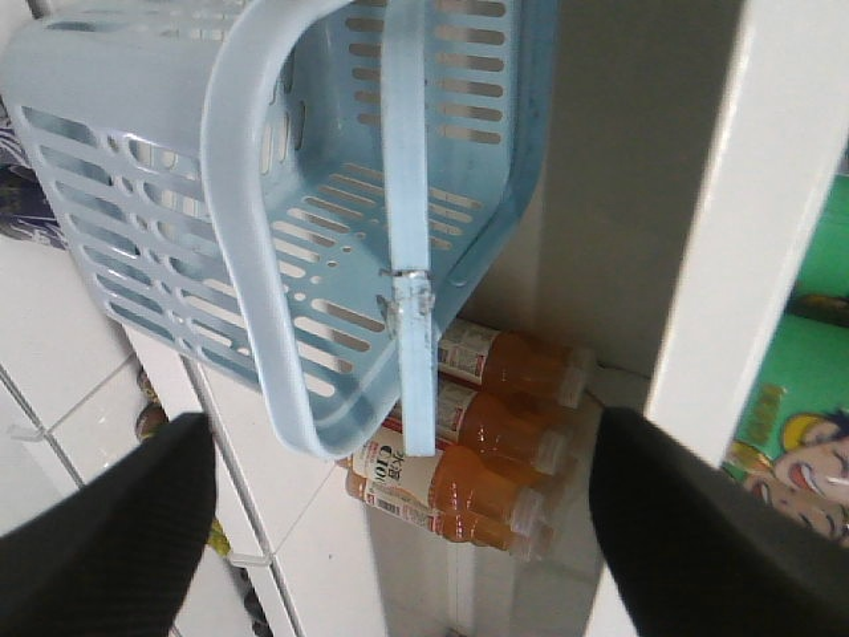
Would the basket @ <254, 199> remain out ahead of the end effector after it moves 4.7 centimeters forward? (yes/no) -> yes
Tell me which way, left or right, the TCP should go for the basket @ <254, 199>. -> left
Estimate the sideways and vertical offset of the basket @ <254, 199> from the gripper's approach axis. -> 4.8 centimeters left / 2.2 centimeters up
